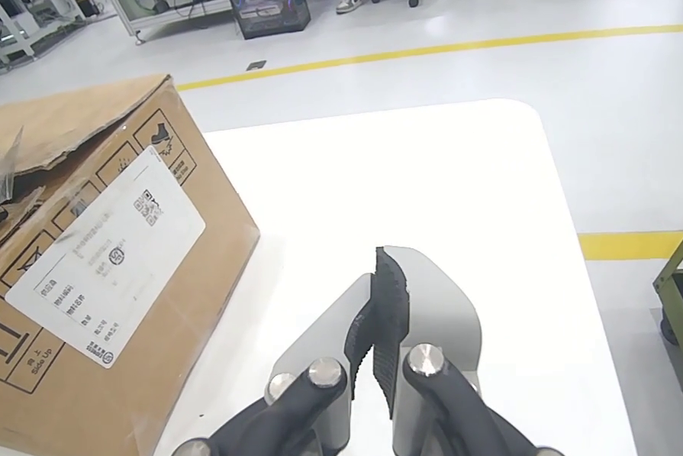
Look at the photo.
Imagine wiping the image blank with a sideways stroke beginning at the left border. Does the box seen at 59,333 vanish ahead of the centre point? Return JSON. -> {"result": "yes"}
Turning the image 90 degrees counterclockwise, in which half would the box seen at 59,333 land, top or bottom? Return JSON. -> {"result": "bottom"}
